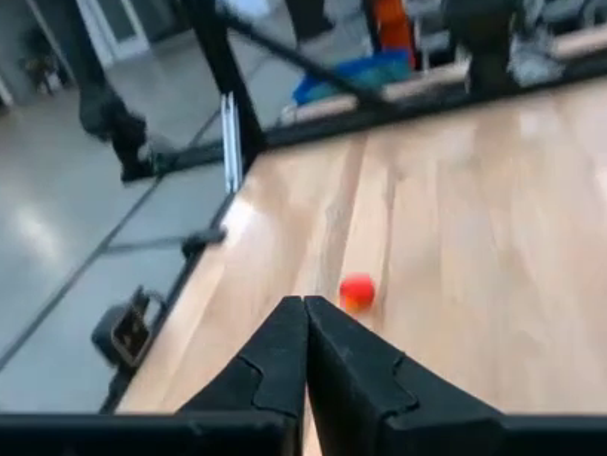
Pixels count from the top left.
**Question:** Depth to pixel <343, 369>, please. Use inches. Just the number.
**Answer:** 2.9

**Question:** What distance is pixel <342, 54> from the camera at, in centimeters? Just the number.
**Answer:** 303.1

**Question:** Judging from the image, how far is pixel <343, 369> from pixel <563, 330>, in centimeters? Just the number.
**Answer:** 33.5

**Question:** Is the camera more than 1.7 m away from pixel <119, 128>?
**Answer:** No.

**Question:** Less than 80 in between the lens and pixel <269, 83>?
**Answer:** No.

